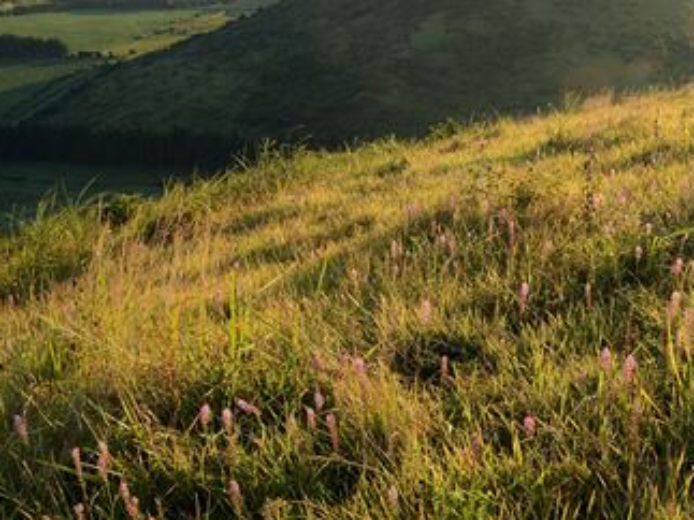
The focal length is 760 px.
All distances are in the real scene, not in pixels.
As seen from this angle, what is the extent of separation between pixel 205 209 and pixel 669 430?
10.7 metres

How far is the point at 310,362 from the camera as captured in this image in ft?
11.6

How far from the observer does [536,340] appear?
3438mm

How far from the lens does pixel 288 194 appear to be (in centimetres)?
1353

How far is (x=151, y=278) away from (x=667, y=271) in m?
3.99

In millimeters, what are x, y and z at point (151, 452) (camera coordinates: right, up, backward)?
(-725, -713, -3035)

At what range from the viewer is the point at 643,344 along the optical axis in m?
3.31

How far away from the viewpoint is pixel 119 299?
4.87 m

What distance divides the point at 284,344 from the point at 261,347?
118 millimetres

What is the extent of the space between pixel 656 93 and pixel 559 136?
738 centimetres

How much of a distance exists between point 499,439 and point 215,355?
145cm

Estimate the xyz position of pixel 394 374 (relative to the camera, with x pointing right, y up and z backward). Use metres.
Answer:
(0.21, -0.49, -3.35)

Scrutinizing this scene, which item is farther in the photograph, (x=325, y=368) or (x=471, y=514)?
(x=325, y=368)

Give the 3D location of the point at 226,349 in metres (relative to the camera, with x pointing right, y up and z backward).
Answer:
(-0.57, -0.42, -3.83)

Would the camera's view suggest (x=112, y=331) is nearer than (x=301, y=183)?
Yes

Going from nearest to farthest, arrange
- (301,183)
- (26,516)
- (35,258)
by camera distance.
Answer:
(26,516) < (35,258) < (301,183)

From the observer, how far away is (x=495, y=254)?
4.89m

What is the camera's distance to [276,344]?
3.86 metres

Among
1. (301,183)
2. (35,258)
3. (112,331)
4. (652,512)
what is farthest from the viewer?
(301,183)

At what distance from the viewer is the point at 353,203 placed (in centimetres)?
1080

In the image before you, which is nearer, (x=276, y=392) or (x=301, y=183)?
(x=276, y=392)

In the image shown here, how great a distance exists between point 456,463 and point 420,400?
606 millimetres

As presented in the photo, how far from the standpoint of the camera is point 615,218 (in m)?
5.00
